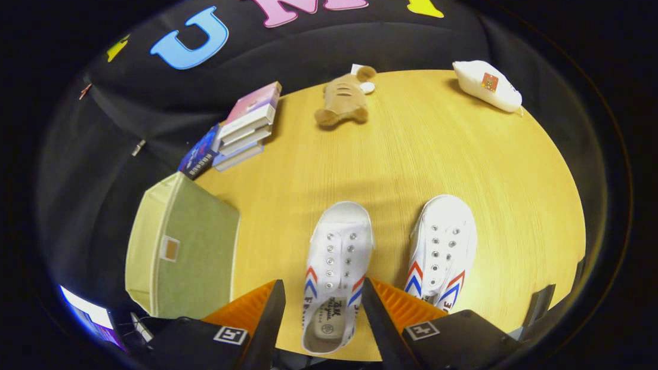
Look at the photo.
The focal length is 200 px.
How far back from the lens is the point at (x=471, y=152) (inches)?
Approximately 11 inches.
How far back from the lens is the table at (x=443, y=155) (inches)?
Approximately 12 inches.
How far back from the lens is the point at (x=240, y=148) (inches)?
Approximately 19 inches.
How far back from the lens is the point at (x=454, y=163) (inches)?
Approximately 11 inches.
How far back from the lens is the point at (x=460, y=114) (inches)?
Approximately 14 inches.
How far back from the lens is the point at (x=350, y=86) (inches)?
Approximately 17 inches.
